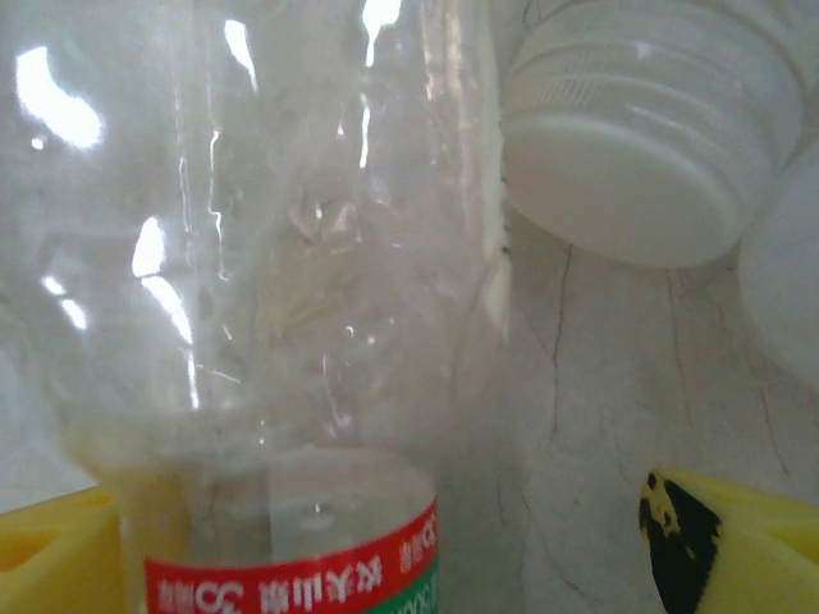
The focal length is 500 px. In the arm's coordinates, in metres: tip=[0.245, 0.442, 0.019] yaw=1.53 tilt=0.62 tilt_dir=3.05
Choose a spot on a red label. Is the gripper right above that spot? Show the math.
Red label: pixel (356, 578)
Where the gripper would land: (411, 498)
Error right in the picture ≈ -0.007 m
Error up in the picture ≈ 0.000 m
Picture right, in the arm's axes = (cos(yaw), sin(yaw)) = (cos(1.53), sin(1.53)) = (0.041, 0.999)
Picture up, in the arm's axes = (-sin(yaw), cos(yaw)) = (-0.999, 0.041)
Move = error right × picture right + error up × picture up = -0.007 × (0.041, 0.999) + 0.000 × (-0.999, 0.041) = (0.000, -0.007) m
New position = tip + move = (0.245, 0.442) + (0.000, -0.007) = (0.245, 0.435) m
Length of the move = √(0.000² + (-0.007)²) = 0.007 m
Lined up (within 0.02 m)? 0.007 < 0.02, so yes
